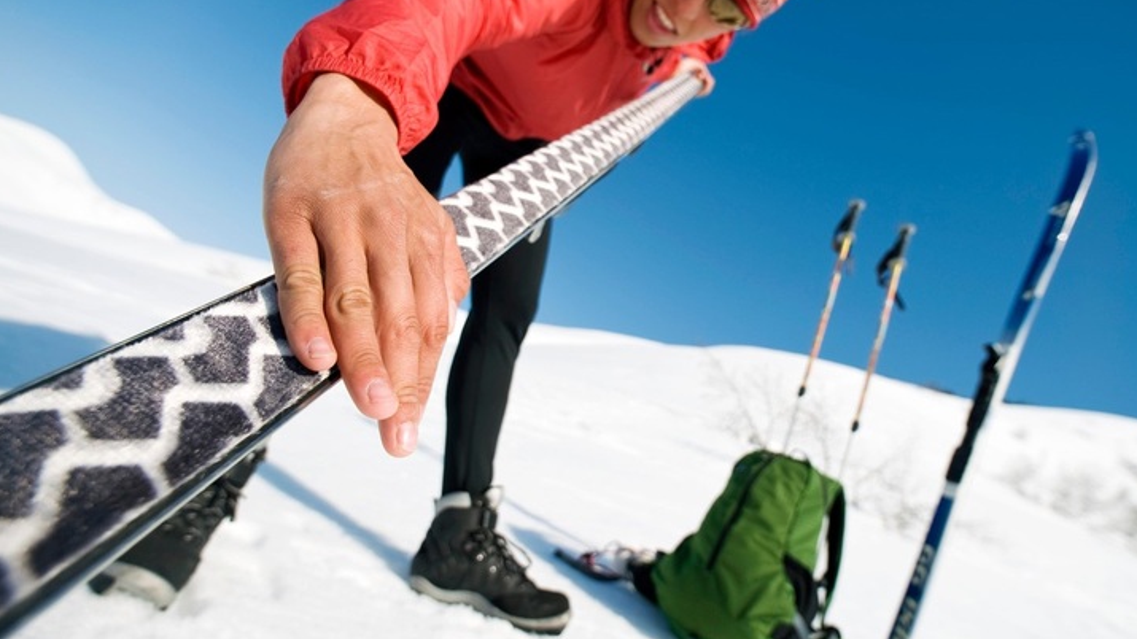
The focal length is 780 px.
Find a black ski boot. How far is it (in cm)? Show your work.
Position in the image: (177, 541)
Endpoints: (96, 592), (264, 455)
Span in the image = sqrt((264 - 96)**2 + (592 - 455)**2) = 217 px
Real span ~ 22.5 cm
Distance from the camera = focal length * real span / span in the image = 780 * 22.5 / 217 = 80.9 cm
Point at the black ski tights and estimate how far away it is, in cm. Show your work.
Position in the image: (485, 299)
Endpoints: (469, 99), (482, 493)
Span in the image = sqrt((482 - 469)**2 + (493 - 99)**2) = 394 px
Real span ~ 56.9 cm
Distance from the camera = focal length * real span / span in the image = 780 * 56.9 / 394 = 112.6 cm
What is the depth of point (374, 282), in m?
0.446
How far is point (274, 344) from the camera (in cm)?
41.9
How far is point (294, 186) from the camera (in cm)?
45.1
